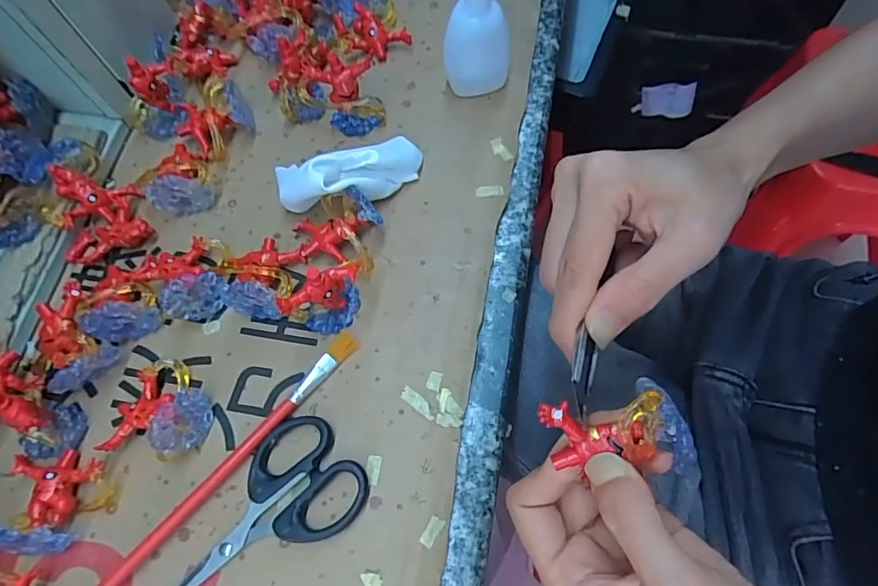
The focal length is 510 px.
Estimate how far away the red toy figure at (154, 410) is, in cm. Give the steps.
Endpoints: (111, 404), (212, 404)
True size ≈ 5.7 cm
Apparent size = 212 - 111 = 101 px
Depth = focal length * true size / apparent size = 510 * 5.7 / 101 = 28.8 cm
